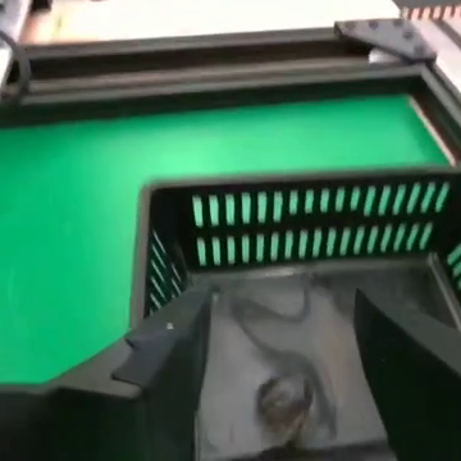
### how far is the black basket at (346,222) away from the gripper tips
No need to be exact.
about 11 centimeters

